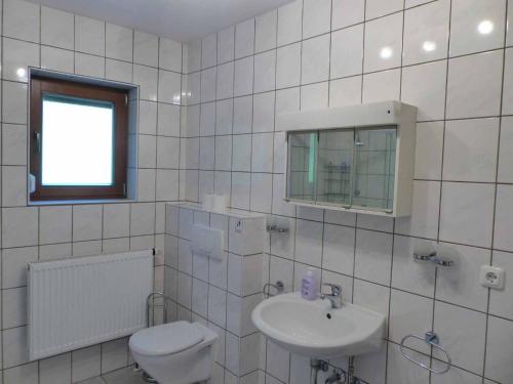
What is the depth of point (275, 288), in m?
2.128
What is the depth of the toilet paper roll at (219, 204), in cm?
236.7
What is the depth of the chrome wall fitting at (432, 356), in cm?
146.6
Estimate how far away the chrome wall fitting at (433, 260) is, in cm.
142.4
